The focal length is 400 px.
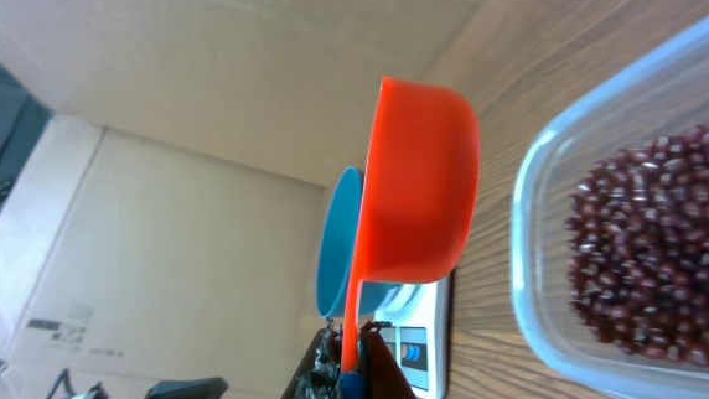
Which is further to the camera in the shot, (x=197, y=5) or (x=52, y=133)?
(x=52, y=133)

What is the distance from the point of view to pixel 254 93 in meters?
0.77

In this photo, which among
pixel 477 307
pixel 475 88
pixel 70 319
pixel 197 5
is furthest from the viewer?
pixel 70 319

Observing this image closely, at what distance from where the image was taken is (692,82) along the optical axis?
13.8 centimetres

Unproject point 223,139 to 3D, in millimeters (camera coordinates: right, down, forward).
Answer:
(-330, -152, 1022)

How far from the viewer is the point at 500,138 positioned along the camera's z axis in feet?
1.20

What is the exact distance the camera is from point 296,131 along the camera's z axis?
904 millimetres

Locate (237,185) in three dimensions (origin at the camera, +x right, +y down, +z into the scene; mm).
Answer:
(-343, -42, 1187)

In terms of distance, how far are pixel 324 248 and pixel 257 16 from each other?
1.103ft

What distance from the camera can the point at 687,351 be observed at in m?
0.14

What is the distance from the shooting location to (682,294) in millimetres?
151

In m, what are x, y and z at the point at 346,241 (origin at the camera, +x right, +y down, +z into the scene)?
(-0.010, 0.054, 0.519)

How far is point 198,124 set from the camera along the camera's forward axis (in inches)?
37.69

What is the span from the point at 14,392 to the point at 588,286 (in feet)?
4.21

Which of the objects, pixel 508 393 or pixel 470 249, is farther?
pixel 470 249

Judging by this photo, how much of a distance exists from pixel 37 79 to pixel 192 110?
341 millimetres

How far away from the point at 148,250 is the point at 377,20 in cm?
90.5

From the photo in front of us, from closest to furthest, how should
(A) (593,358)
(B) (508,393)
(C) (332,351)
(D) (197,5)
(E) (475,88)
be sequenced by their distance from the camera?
1. (C) (332,351)
2. (A) (593,358)
3. (B) (508,393)
4. (E) (475,88)
5. (D) (197,5)

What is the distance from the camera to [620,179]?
18.1 centimetres

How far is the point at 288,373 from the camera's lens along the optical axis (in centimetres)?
113.6

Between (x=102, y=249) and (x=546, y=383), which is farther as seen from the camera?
(x=102, y=249)

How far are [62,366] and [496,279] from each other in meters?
1.14

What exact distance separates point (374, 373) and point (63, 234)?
1.25m
